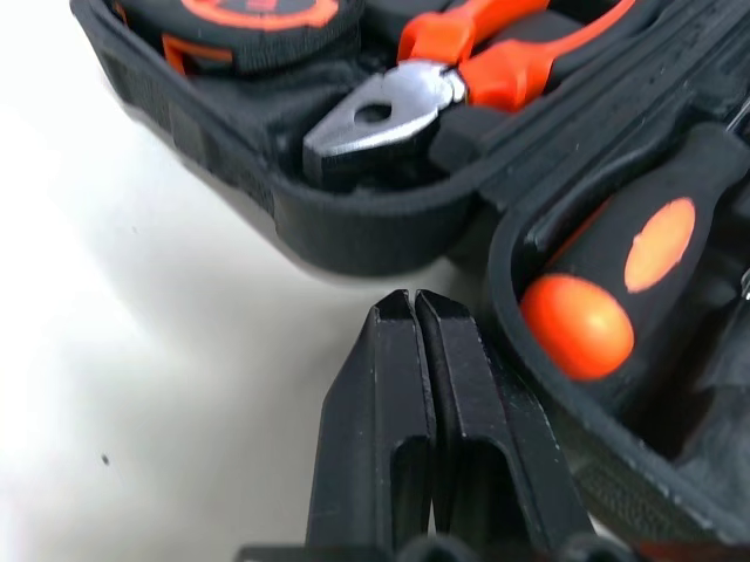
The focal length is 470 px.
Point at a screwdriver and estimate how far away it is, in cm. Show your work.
Pixel: (621, 274)
Endpoints: (613, 196), (694, 269)
Apparent size = sqrt((694 - 613)^2 + (269 - 196)^2) = 109 px
True size ≈ 2.1 cm
Depth = focal length * true size / apparent size = 470 * 2.1 / 109 = 9.1 cm
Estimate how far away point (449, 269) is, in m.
0.11
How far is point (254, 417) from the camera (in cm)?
9.3
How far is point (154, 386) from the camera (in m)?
0.10
